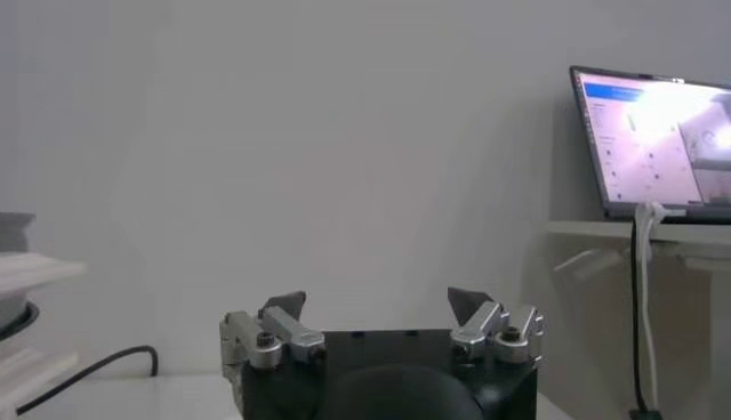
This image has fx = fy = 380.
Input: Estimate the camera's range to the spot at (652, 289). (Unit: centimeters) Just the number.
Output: 64.4
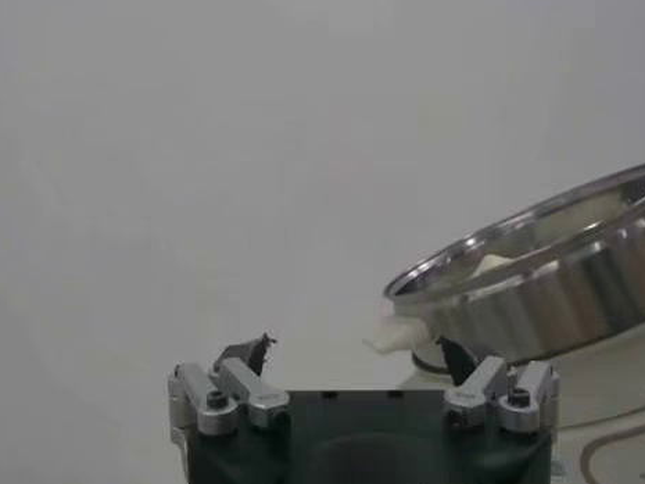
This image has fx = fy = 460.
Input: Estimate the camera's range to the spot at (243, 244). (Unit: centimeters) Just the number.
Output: 68.3
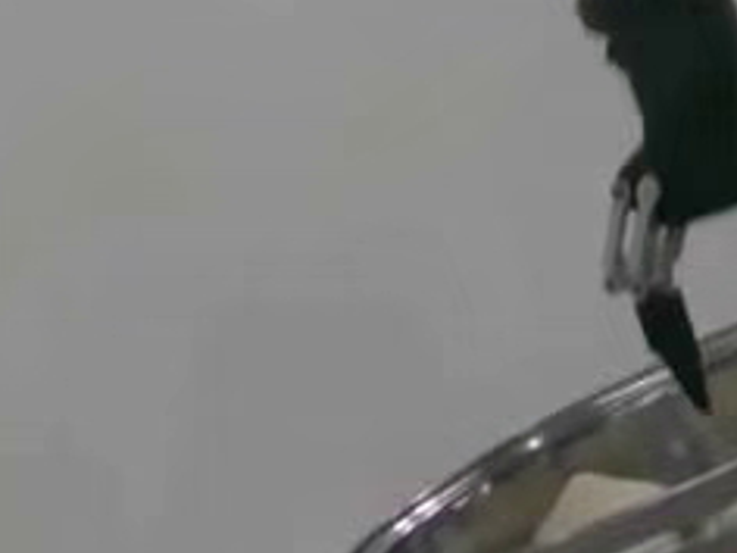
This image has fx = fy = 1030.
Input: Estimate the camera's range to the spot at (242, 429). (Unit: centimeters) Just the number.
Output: 69.3
